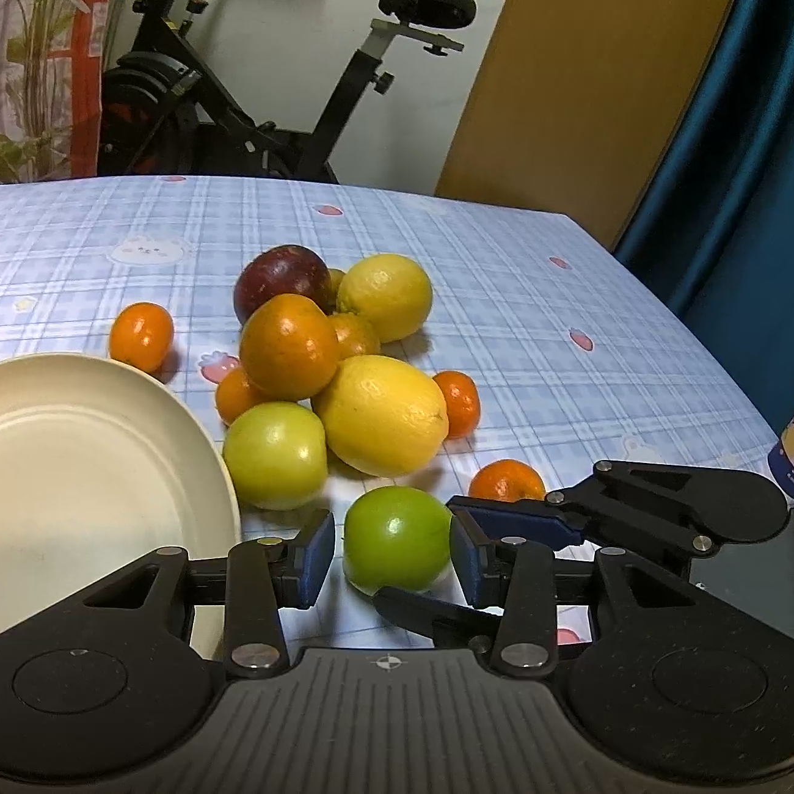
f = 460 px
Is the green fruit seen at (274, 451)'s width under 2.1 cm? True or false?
False
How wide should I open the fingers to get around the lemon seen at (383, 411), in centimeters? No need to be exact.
About 6 cm
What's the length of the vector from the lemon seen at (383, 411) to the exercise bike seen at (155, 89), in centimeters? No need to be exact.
About 114 cm
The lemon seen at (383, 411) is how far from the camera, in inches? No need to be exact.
About 8 in
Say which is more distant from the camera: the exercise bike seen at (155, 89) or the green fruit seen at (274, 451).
The exercise bike
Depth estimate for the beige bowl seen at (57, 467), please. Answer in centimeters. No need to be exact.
About 17 cm
